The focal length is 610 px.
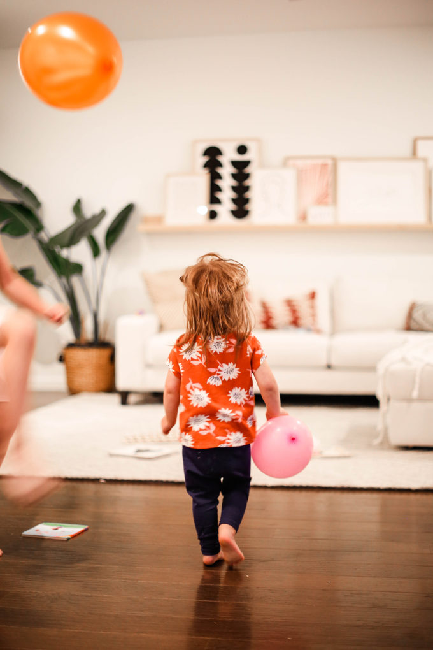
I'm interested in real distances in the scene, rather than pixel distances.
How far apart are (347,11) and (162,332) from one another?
8.41ft

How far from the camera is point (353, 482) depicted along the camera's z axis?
2246mm

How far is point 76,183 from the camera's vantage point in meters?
4.89

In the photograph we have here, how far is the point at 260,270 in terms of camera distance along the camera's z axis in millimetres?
4719

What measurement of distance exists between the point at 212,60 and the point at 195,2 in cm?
65

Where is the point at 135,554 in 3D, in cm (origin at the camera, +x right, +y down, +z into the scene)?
(-21, 60, 162)

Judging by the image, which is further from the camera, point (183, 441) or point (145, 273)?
point (145, 273)

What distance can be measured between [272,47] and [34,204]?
2153 mm

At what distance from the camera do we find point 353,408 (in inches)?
153

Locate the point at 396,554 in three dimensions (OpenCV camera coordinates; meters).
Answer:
(0.47, 0.60, 1.61)

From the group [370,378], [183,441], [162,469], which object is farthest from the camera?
[370,378]

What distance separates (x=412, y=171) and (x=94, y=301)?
2617mm

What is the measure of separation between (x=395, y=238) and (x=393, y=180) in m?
0.42

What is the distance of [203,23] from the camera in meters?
4.47

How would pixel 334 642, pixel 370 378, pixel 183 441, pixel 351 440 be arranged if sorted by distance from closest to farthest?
pixel 334 642
pixel 183 441
pixel 351 440
pixel 370 378

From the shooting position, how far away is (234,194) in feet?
15.2

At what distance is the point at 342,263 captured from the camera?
4664 mm

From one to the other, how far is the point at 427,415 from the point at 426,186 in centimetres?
237

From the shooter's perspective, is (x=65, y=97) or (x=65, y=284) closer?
(x=65, y=97)

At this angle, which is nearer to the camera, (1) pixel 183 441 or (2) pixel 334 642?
(2) pixel 334 642

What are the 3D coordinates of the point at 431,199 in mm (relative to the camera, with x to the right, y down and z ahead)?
(1572, -920, 4496)

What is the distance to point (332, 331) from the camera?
433 centimetres

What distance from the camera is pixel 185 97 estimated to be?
4.76 metres
